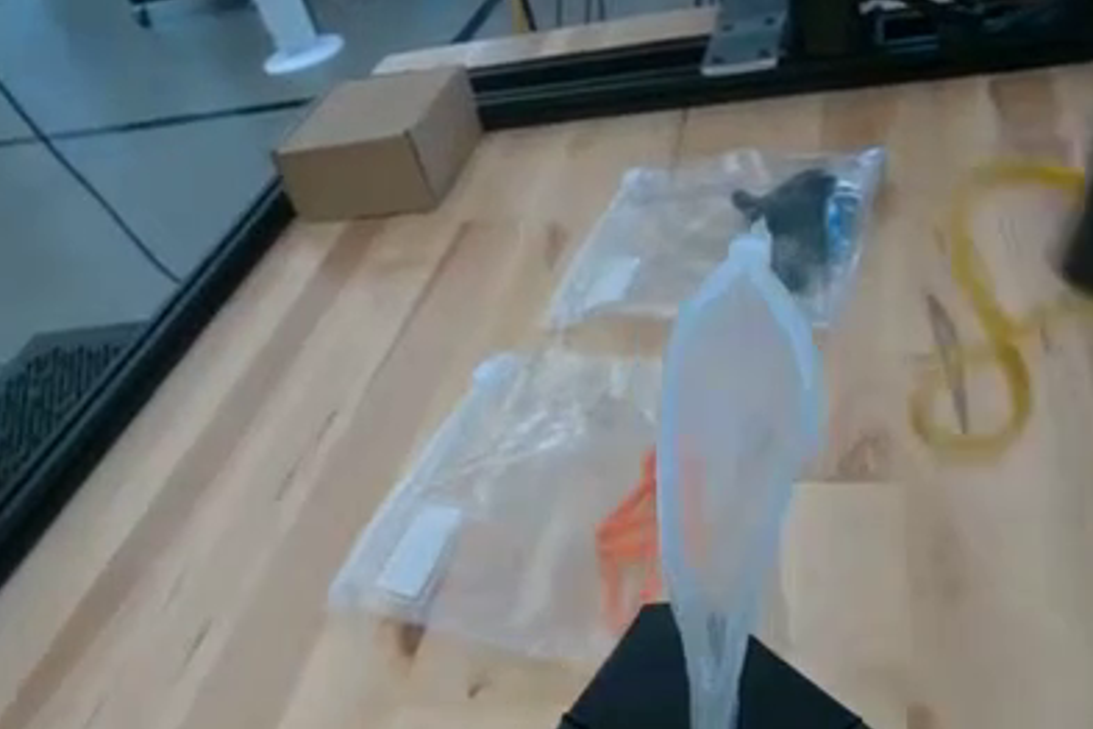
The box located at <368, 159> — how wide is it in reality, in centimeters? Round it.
14 centimeters
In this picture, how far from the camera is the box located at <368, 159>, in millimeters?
574 millimeters
